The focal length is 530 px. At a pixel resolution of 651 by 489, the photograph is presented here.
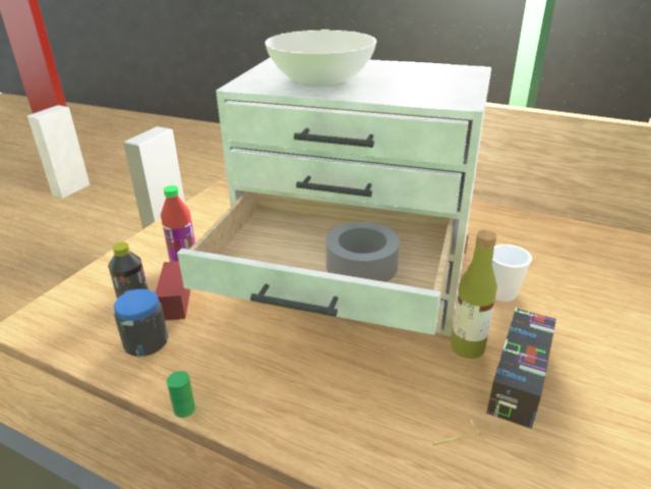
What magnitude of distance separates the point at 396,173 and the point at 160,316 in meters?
0.47

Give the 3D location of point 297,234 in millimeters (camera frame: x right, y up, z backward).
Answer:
(-49, 17, -938)

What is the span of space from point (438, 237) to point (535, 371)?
0.26m

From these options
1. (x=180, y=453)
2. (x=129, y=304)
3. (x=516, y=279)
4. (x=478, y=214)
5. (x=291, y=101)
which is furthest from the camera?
(x=180, y=453)

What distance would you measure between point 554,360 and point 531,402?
176 mm

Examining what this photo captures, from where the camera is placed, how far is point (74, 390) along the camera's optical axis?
1.84m

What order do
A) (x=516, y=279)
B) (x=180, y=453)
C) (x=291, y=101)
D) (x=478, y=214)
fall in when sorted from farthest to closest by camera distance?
1. (x=180, y=453)
2. (x=478, y=214)
3. (x=516, y=279)
4. (x=291, y=101)

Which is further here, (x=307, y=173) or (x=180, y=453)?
(x=180, y=453)

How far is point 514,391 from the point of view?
2.547 feet

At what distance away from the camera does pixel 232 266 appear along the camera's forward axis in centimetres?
76.0

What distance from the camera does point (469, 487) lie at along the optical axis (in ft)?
2.36

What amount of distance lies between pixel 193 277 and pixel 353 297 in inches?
9.65

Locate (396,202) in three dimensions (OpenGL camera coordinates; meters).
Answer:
(0.112, 0.067, -0.850)

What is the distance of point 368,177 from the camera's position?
2.763ft

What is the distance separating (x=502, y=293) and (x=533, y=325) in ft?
0.53

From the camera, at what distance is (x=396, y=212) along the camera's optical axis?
3.053 feet

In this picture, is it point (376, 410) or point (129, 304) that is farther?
point (129, 304)

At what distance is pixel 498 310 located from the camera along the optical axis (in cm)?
103.2

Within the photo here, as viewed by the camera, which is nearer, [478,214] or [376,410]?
[376,410]

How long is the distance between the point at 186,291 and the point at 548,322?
26.24 inches

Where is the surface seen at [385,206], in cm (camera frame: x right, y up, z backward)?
(9.7, 6.2, -87.3)

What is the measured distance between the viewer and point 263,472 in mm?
766

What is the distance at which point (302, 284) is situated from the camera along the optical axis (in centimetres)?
73.9
